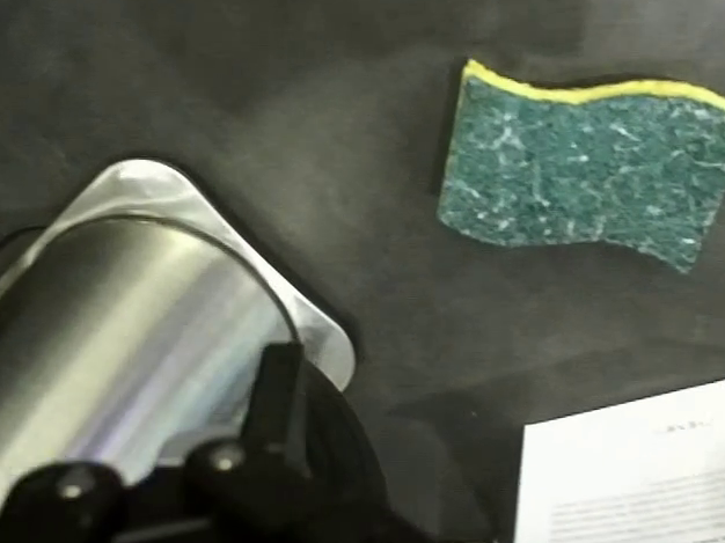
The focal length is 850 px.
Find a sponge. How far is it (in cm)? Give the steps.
Location: (588, 169)
Opposite edges: (584, 242), (606, 85)
Size in pixels = √((606 - 584)² + (242 - 85)²) = 159 px
True size ≈ 6.5 cm
Distance from the camera = focal length × true size / size in pixels = 850 × 6.5 / 159 = 34.7 cm
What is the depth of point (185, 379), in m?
0.356
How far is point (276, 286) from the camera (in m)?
0.413
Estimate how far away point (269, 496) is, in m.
0.106
